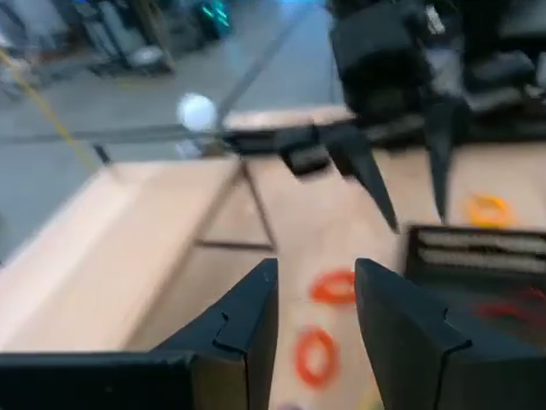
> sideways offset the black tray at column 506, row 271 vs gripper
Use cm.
22.8 cm to the right, more or less.
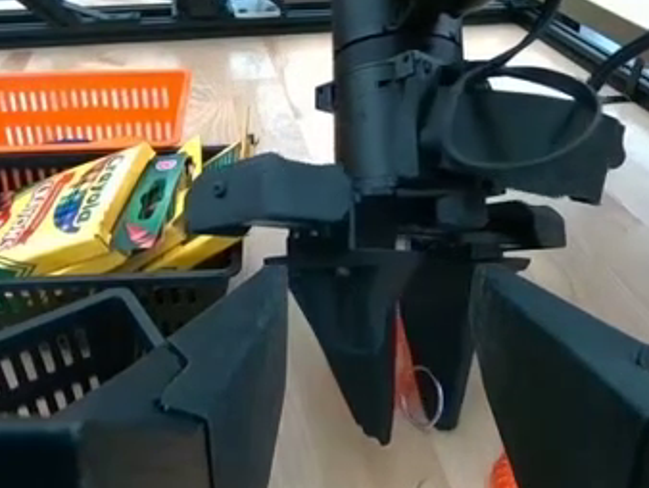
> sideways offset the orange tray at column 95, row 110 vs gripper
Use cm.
17.1 cm to the left, more or less.
